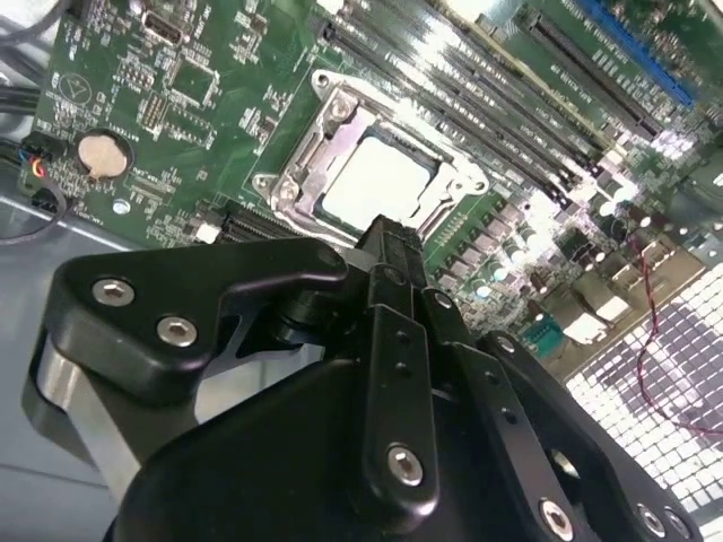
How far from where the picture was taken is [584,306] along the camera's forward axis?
0.854 feet

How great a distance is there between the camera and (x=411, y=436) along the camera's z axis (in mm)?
70

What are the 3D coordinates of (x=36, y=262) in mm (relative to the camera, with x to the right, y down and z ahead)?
(-142, -2, 194)

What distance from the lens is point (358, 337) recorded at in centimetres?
9.9

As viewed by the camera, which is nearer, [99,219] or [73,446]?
[73,446]

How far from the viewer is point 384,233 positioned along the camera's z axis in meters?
0.149

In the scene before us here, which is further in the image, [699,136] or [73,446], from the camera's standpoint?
[699,136]

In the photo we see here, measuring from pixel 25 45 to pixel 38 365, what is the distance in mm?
182

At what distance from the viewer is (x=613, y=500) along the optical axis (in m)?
0.082

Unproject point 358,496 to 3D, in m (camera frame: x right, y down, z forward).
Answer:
(0.000, 0.032, 0.061)

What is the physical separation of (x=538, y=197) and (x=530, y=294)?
0.227 feet

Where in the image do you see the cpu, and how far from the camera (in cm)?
(379,182), 21.7 cm

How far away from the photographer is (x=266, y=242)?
0.106 m

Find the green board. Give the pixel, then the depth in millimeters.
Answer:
(216,102), 196 millimeters

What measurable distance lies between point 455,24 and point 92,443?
0.192m

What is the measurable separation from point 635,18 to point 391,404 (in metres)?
0.176

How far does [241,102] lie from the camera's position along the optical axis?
0.197 m

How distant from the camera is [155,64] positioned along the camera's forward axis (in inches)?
7.28

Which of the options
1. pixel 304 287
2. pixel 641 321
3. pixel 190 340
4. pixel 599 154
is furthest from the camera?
pixel 641 321
